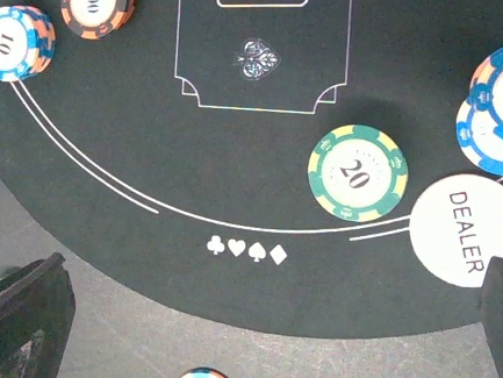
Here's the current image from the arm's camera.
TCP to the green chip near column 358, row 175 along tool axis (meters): 0.09
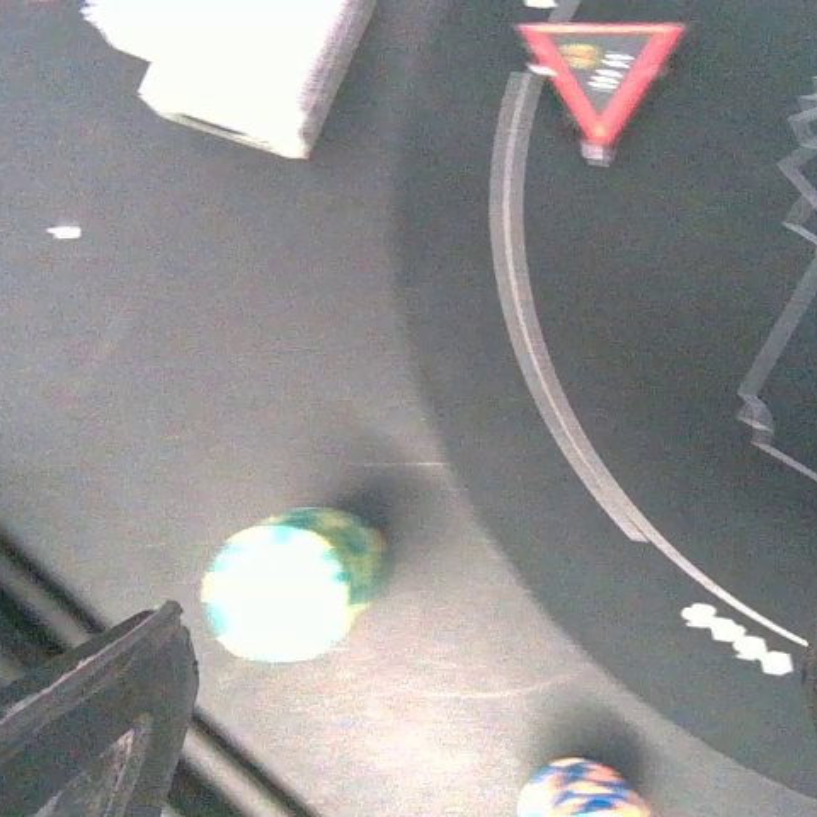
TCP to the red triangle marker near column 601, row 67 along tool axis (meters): 0.24
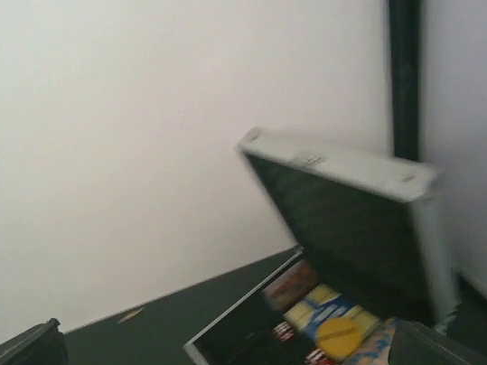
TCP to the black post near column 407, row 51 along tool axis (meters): 0.35
